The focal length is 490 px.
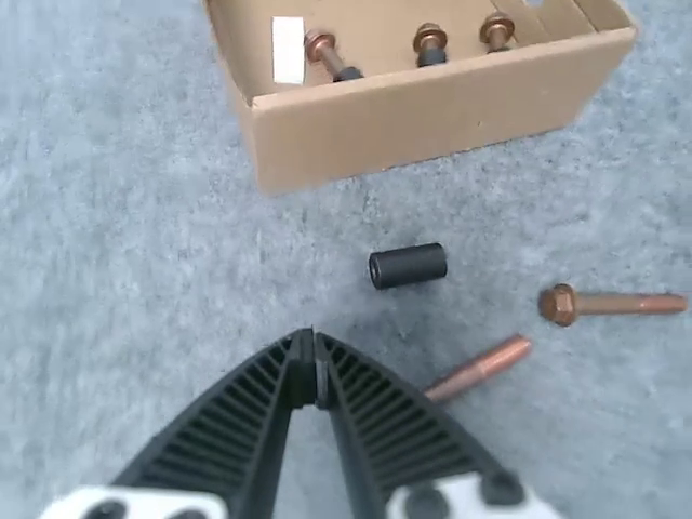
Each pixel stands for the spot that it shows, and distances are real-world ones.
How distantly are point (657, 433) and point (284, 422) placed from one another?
20.3cm

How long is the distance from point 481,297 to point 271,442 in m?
0.169

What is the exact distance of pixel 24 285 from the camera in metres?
0.226

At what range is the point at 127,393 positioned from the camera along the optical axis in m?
0.212

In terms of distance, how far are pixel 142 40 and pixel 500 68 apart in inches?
8.12

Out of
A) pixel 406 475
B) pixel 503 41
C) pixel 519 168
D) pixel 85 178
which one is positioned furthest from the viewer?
pixel 503 41

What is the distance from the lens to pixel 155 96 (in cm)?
27.4

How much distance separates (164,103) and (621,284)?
26.3cm

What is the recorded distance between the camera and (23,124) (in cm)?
25.9

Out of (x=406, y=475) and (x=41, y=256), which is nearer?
(x=406, y=475)

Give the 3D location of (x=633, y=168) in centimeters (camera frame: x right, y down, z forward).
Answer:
(16.6, -5.3, 28.3)

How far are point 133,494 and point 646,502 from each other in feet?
0.751

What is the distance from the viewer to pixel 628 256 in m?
0.260

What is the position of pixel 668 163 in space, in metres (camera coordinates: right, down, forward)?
(0.190, -0.056, 0.286)

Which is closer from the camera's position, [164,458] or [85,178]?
[164,458]

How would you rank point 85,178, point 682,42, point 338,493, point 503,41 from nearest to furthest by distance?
1. point 338,493
2. point 85,178
3. point 503,41
4. point 682,42

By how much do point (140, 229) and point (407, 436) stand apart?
0.193m

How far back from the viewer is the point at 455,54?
305mm

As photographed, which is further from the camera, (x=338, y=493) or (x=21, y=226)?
(x=21, y=226)

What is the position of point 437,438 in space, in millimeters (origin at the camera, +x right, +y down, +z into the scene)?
(17, 33, 91)

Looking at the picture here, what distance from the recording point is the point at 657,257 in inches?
10.28

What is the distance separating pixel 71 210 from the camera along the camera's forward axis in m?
0.242

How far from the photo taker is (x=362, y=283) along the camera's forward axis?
24.1 centimetres
